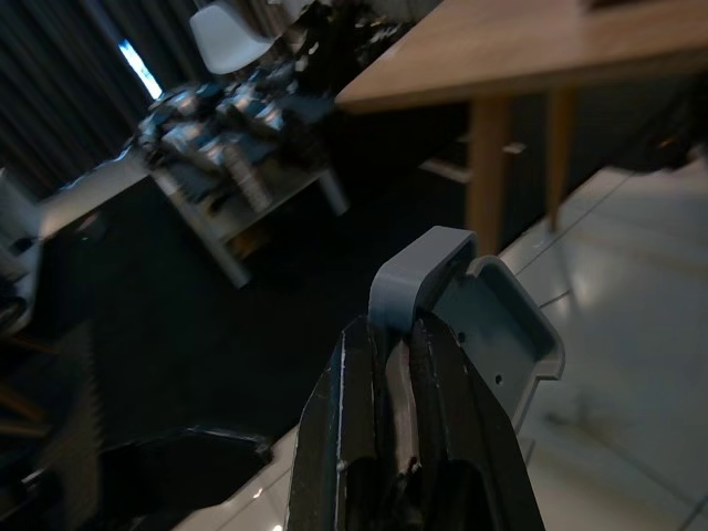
<question>Can you tell if the surface at [423, 440] is more than 0.2 m away from the camera?
1) Yes
2) No</question>
<answer>2)</answer>
<question>What's the depth to the surface at [670, 70]?
1) 0.560 m
2) 0.349 m
3) 0.898 m</question>
<answer>2)</answer>
<question>Is the surface at [578, 69] at a shallower depth than the surface at [558, 185]?
1) No
2) Yes</question>
<answer>2)</answer>
<question>Pick the nearer of the surface at [157, 156] and the surface at [200, 189].
1) the surface at [200, 189]
2) the surface at [157, 156]</question>
<answer>1)</answer>
